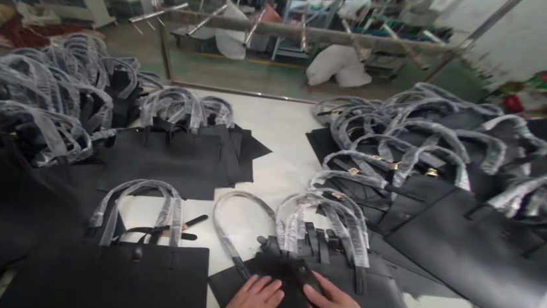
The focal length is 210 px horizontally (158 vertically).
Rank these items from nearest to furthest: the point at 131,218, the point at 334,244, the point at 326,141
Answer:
1. the point at 131,218
2. the point at 334,244
3. the point at 326,141

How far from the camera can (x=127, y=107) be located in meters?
0.735

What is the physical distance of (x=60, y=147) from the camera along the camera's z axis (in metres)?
0.408

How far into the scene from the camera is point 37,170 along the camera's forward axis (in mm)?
388

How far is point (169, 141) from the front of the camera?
62.3 centimetres

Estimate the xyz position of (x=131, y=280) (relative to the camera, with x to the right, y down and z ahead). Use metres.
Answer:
(-0.289, 0.349, 0.329)

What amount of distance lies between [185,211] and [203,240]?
11.5cm

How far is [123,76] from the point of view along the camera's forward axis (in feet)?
2.571

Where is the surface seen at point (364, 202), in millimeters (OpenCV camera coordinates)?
(256, 192, 650)

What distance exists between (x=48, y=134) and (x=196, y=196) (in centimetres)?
41.4

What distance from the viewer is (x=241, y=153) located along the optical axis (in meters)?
0.711

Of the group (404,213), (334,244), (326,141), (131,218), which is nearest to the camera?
(131,218)

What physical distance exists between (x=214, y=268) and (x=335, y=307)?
0.839 ft

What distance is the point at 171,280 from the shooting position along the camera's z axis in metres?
0.357

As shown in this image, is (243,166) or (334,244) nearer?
(334,244)

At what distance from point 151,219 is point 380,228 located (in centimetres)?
61.3

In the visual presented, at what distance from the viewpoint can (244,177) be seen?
65.0 centimetres

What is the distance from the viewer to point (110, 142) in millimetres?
574

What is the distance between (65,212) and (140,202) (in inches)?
6.83

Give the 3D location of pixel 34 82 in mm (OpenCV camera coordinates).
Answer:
(-571, -237, 420)

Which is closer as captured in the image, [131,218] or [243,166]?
[131,218]

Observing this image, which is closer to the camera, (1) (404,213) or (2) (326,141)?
(1) (404,213)

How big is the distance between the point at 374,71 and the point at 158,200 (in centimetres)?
387.7
